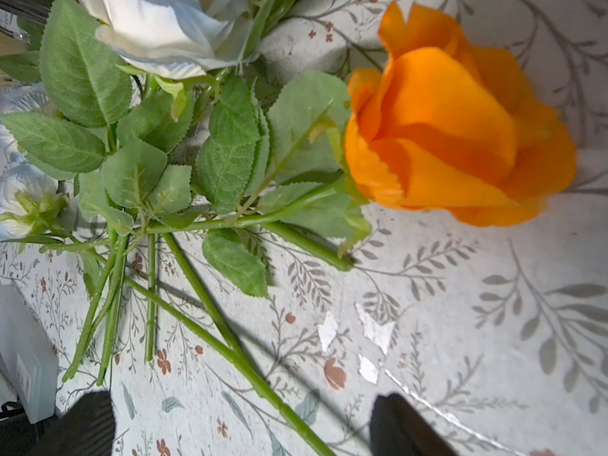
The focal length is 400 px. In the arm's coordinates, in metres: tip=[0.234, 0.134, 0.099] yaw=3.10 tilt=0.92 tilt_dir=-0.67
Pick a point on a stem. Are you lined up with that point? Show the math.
Stem: pixel (284, 410)
Spot straight below the gripper: (416, 328)
Error right in the image ≈ -0.063 m
Error up in the image ≈ -0.052 m
Image right, in the arm's axes = (cos(yaw), sin(yaw)) = (cos(3.10), sin(3.10)) = (-0.999, 0.042)
Image up, in the arm's axes = (-sin(yaw), cos(yaw)) = (-0.042, -0.999)
Move = error right · image right + error up · image up = -0.063 · (-0.999, 0.042) + (-0.052) · (-0.042, -0.999) = (0.065, 0.049) m
Goal = tip + move = (0.234, 0.134) + (0.065, 0.049) = (0.299, 0.183) m
Distance to move = √(0.065² + 0.049²) = 0.081 m
Lined up (within 0.02 m)? 0.081 ≥ 0.02, so no
